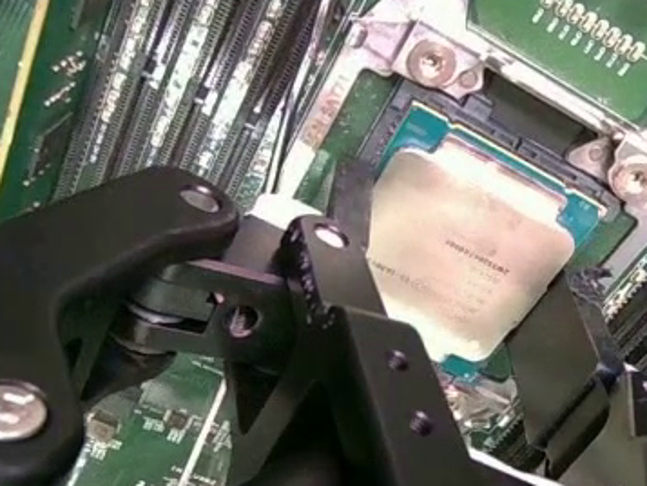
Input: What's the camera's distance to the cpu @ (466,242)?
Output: Around 5.6 inches
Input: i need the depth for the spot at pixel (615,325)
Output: Around 6.2 inches
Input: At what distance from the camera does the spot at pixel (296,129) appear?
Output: Around 5.6 inches
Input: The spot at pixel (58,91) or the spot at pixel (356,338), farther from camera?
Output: The spot at pixel (58,91)
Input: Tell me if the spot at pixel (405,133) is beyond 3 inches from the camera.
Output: Yes
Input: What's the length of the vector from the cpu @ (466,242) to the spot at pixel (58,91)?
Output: Around 3.1 inches
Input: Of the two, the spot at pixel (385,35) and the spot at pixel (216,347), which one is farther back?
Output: The spot at pixel (385,35)
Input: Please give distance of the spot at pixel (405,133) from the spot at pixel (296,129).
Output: Around 0.8 inches
